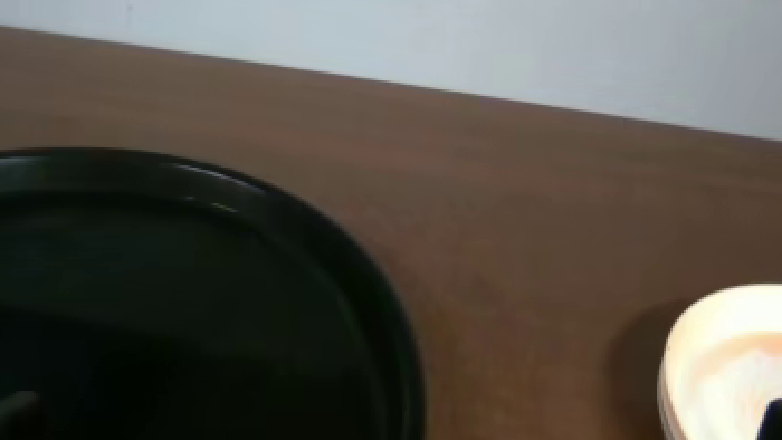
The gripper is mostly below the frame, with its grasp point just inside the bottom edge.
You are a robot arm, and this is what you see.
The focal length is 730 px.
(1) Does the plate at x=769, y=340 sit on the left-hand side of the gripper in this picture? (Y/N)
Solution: N
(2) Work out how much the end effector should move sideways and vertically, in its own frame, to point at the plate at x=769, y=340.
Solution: right 0.178 m, down 0.152 m
